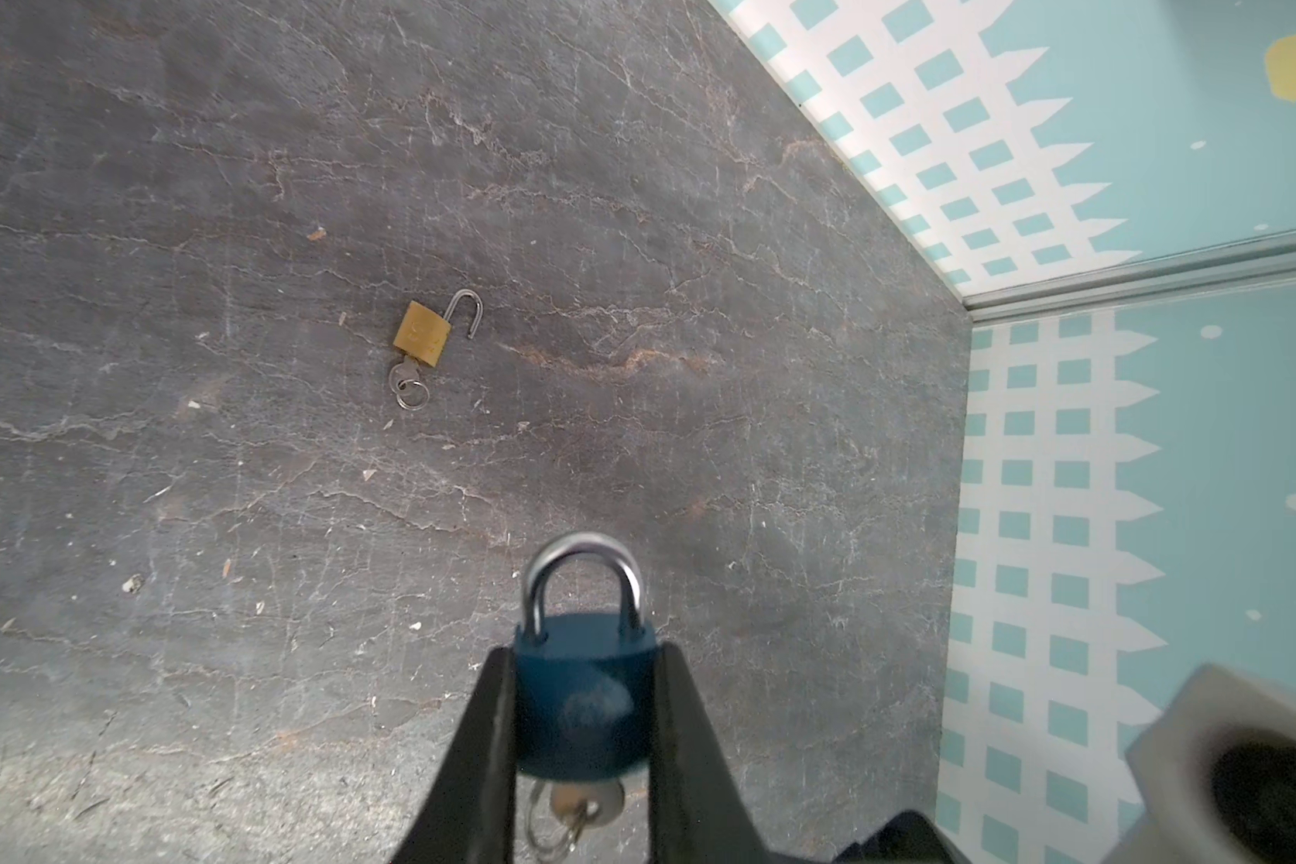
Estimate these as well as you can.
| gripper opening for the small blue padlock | 23 mm |
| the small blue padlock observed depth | 84 mm |
